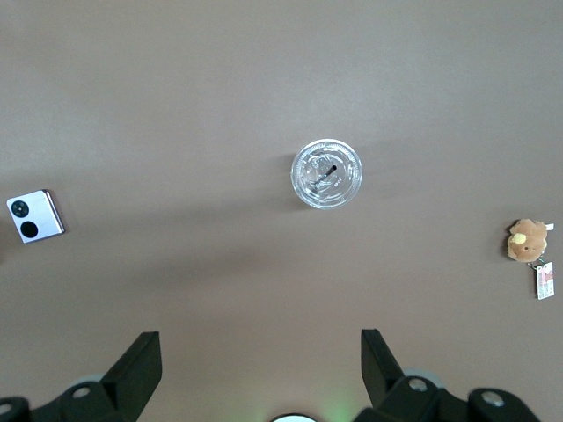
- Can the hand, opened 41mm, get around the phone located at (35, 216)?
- No
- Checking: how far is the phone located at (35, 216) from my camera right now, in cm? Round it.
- 61cm
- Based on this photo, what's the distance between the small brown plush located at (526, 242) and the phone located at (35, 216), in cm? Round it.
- 88cm
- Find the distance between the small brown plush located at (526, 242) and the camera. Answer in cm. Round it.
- 60cm
